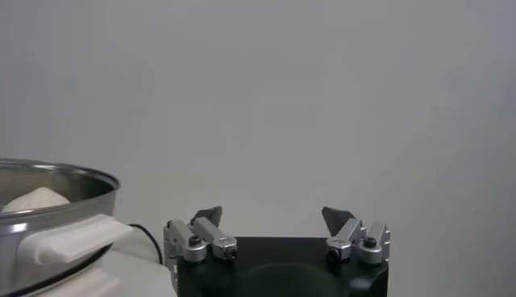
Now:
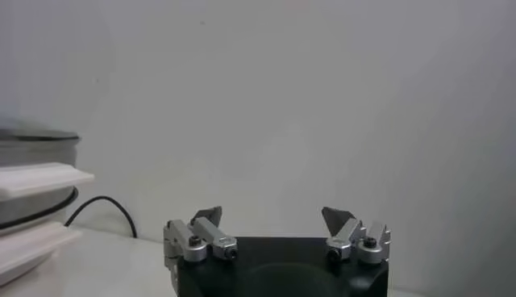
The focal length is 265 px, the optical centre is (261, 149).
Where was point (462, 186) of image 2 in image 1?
[494, 232]
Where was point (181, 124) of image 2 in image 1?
[208, 157]
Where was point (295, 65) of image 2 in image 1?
[319, 103]
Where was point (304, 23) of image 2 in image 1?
[328, 62]
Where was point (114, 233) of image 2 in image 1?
[142, 258]
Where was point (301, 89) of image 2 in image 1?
[324, 127]
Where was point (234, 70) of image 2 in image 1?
[259, 107]
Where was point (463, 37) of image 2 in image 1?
[493, 79]
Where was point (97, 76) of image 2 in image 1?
[131, 109]
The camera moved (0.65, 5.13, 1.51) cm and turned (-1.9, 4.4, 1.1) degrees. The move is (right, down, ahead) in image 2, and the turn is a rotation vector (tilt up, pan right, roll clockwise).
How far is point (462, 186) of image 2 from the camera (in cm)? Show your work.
In image 1: (494, 232)
Lens distortion: small
Without the rotation = (494, 232) rotated by (1.9, -4.4, -1.1) degrees = (460, 214)
Disparity in y = 214 − 186 = 28 px
Pixels from centre = 214 − 149 = 65 px
Depth = (focal length × move down − pixels from centre × move ahead) ÷ disparity = (265 × 5.13 − 65 × 1.51) ÷ 28 = (1359.45 − 98.15) ÷ 28 = 1261.3 ÷ 28 = 45.0 cm
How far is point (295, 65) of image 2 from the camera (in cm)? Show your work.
In image 1: (319, 103)
Lens distortion: small
Without the rotation = (319, 103) rotated by (1.9, -4.4, -1.1) degrees = (297, 94)
Disparity in y = 94 − 65 = 29 px
Pixels from centre = 94 − 149 = -55 px
Depth = (focal length × move down − pixels from centre × move ahead) ÷ disparity = (265 × 5.13 − (-55) × 1.51) ÷ 29 = (1359.45 − (-83.05)) ÷ 29 = 1442.5 ÷ 29 = 49.7 cm
